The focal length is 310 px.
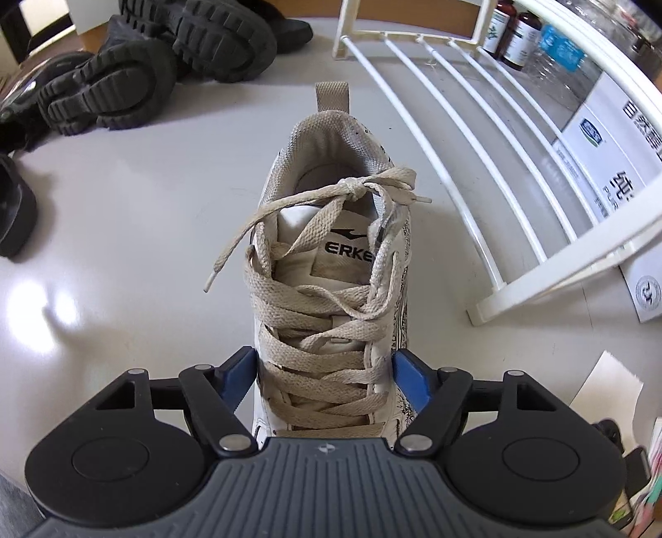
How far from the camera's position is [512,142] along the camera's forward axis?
27.2 centimetres

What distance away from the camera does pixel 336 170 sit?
0.491 feet

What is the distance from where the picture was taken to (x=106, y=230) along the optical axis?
0.834 ft

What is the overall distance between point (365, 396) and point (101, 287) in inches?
10.16

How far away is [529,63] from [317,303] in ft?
2.228

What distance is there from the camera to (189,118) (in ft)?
1.026

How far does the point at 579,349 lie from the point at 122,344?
43.2 cm

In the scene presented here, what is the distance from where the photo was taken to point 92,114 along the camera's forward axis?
293 mm

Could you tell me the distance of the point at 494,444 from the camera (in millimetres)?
53

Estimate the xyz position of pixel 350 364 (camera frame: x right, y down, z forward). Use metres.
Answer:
(0.010, 0.033, 0.120)

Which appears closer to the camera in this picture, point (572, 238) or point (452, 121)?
point (572, 238)

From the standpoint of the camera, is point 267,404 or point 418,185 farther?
point 418,185

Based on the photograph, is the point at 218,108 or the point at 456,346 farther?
the point at 218,108

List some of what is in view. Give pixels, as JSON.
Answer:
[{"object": "printed box", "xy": [612, 145]}, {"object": "white wire shoe rack", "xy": [455, 136]}, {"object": "white lace-up sneaker", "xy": [331, 269]}]

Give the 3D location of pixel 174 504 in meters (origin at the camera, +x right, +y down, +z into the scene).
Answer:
(-0.026, 0.039, 0.038)

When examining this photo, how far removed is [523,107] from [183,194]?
512mm

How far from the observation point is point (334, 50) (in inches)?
14.10

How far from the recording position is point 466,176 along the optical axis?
29.7 centimetres
